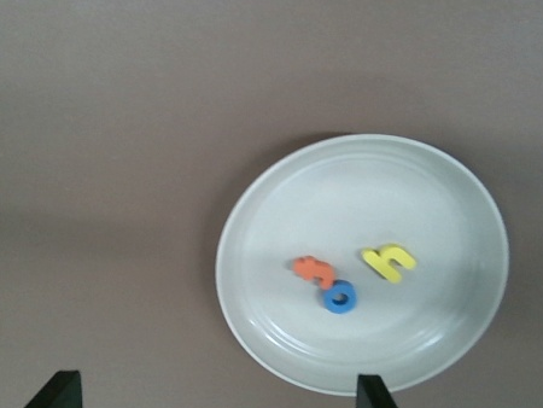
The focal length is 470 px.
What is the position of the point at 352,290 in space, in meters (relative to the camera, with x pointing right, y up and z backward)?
(0.059, -0.063, -0.339)

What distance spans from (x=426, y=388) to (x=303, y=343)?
11.1 centimetres

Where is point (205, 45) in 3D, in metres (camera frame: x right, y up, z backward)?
(-0.043, 0.102, -0.302)

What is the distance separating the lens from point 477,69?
0.997 feet

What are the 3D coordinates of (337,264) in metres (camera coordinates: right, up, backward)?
(0.047, -0.044, -0.340)

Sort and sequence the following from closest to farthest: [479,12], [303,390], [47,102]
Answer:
[479,12] → [47,102] → [303,390]

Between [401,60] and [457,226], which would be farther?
[457,226]

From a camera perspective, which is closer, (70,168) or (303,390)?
(70,168)

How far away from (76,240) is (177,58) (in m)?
0.154

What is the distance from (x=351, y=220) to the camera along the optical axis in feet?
1.080

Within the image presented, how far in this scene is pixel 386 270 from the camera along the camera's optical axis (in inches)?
13.15

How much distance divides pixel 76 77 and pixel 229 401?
0.278 m

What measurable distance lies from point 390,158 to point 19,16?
0.259 metres

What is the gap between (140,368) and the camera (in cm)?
37.8

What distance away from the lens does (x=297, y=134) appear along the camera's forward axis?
12.52 inches

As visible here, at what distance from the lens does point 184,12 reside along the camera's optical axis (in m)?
0.296

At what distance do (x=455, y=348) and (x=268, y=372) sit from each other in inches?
5.68

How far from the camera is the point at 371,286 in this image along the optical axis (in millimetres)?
345

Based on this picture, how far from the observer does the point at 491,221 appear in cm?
31.1

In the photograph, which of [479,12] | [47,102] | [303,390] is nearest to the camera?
[479,12]

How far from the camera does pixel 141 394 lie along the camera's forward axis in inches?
15.17

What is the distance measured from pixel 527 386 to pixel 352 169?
0.769 ft

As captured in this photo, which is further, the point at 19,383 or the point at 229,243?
the point at 19,383
